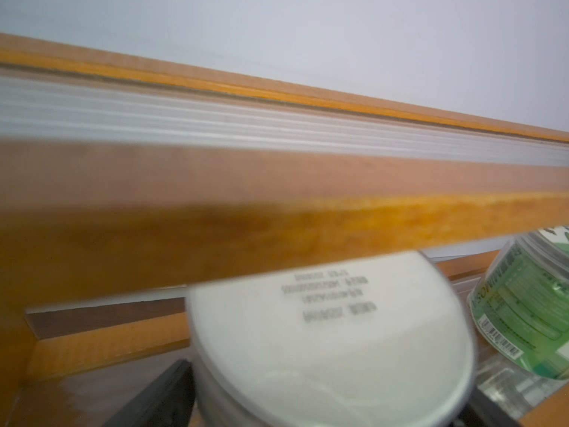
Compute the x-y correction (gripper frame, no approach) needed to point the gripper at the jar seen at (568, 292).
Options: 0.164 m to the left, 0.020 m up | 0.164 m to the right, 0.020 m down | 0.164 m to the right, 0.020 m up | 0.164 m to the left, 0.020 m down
0.164 m to the right, 0.020 m down
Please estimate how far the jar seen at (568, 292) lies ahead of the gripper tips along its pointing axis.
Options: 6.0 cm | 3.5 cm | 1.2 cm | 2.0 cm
6.0 cm
